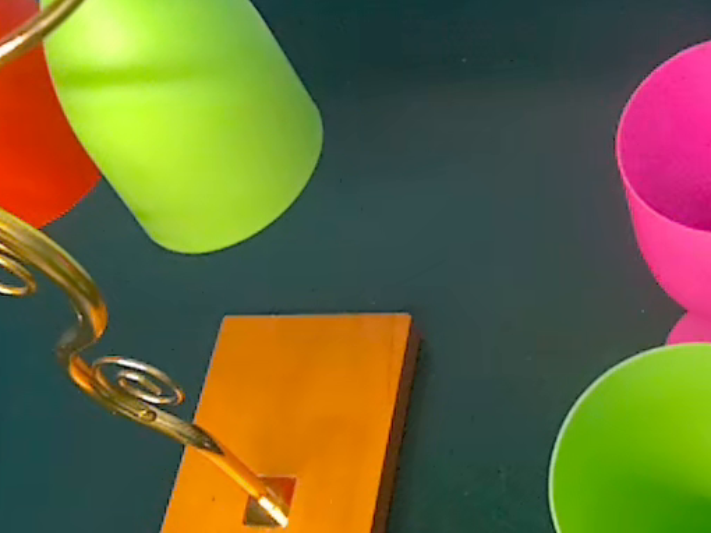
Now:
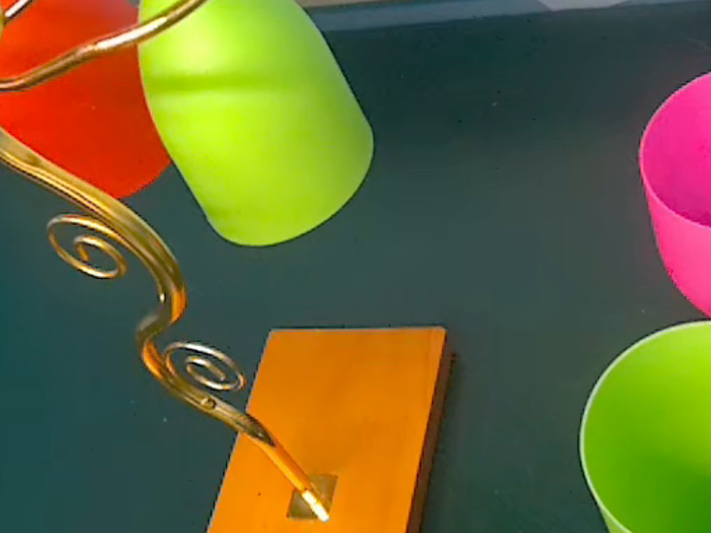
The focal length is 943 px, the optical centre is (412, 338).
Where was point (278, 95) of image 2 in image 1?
[202, 86]
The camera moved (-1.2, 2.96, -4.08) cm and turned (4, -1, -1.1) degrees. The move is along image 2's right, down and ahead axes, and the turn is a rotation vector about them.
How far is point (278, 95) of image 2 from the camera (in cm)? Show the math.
Match in image 1: (202, 86)
Lens distortion: small, but non-square pixels can throw off triangulation
Depth: about 36.7 cm
